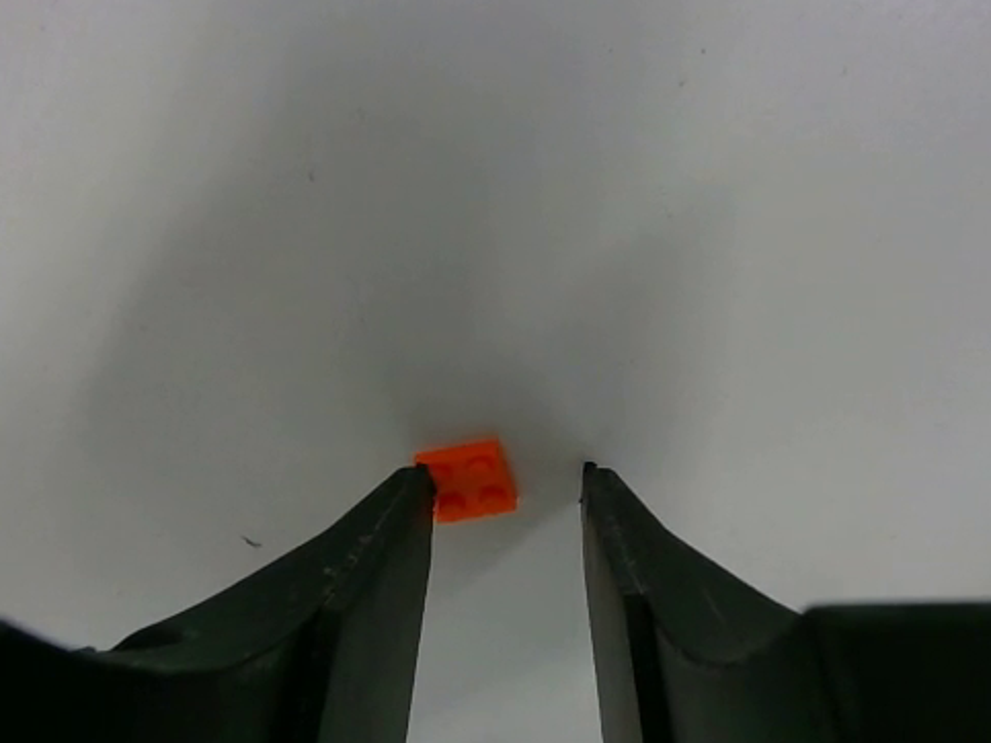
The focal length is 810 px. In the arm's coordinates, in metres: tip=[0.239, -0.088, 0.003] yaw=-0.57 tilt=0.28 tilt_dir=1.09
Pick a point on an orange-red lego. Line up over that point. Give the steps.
Orange-red lego: pixel (474, 479)
Going straight down, the gripper lands at: (502, 482)
Gap right in the image ≈ -0.005 m
Gap up in the image ≈ 0.002 m
Image right, in the arm's axes = (cos(yaw), sin(yaw)) = (cos(-0.57), sin(-0.57)) = (0.842, -0.540)
Image up, in the arm's axes = (-sin(yaw), cos(yaw)) = (0.540, 0.842)
Move = gap right · image right + gap up · image up = -0.005 · (0.842, -0.540) + 0.002 · (0.540, 0.842) = (-0.003, 0.004) m
Goal = tip + move = (0.239, -0.088) + (-0.003, 0.004) = (0.236, -0.084) m
Distance to move = √((-0.003)² + 0.004²) = 0.005 m
Already lined up (within 0.02 m)? 0.005 < 0.02, so yes
